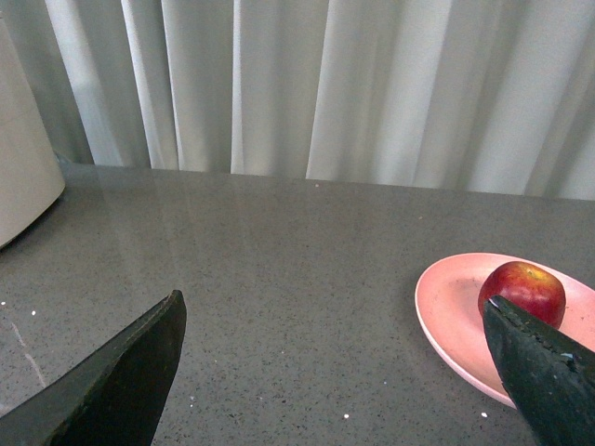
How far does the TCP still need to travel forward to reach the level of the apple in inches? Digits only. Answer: 8.2
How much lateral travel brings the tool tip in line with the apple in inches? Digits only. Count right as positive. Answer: 8.5
